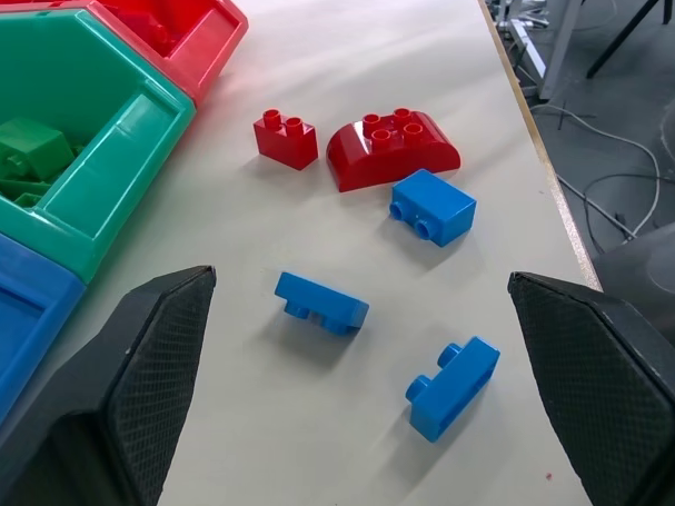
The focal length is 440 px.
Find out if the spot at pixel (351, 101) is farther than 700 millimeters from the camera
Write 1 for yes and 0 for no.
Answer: 0
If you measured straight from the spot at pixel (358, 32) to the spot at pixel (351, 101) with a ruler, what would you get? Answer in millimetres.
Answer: 110 millimeters
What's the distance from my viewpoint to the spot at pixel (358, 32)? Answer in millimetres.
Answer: 351 millimeters
